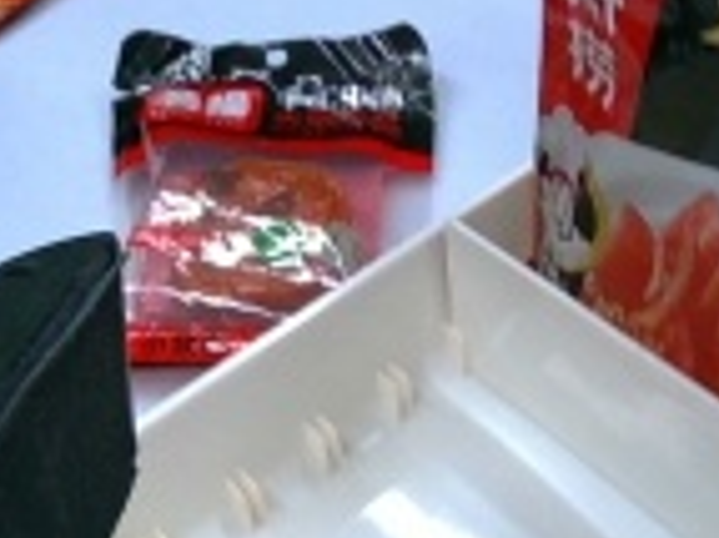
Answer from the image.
1. Can you tell how far the surface at x=525, y=289 is from the camera? Roughly is fine.
10 in
2. Can you tell how far the surface at x=258, y=439 is from the camera? Roughly is fine.
11 in
3. Can you tell how far the surface at x=324, y=2 is from the camera? Roughly is fine.
18 in
4. Can you tell how far the surface at x=284, y=253 is from the camera? Roughly is fine.
13 in
5. Can you tell how far the surface at x=82, y=98 is from the camera? Roughly is fine.
17 in
